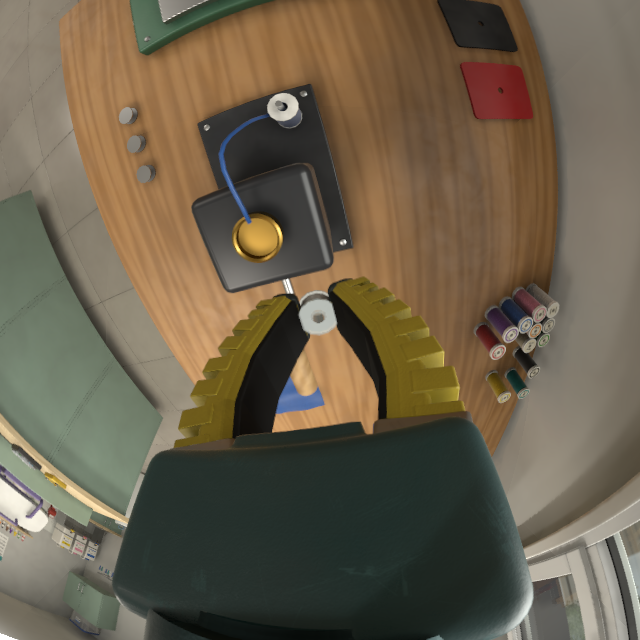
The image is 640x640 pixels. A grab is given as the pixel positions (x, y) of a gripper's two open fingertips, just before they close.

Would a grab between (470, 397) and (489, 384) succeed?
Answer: No

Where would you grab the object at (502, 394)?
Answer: [[486, 392], [507, 377]]

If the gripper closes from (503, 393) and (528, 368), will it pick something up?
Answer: Yes

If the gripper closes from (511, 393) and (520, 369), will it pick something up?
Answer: Yes

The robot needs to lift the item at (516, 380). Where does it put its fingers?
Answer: [[505, 389], [525, 373]]

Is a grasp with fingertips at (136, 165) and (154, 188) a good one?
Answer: Yes

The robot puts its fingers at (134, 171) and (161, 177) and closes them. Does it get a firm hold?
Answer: Yes

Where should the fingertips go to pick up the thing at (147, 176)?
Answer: [[146, 157], [149, 190]]

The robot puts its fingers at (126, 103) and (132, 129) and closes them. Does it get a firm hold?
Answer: Yes

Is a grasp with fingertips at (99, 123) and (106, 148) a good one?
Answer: No

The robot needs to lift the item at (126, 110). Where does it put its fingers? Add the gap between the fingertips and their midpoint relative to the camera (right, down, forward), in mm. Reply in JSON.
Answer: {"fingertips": [[126, 132], [135, 99]], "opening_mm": 41, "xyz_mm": [-215, -231, 194]}

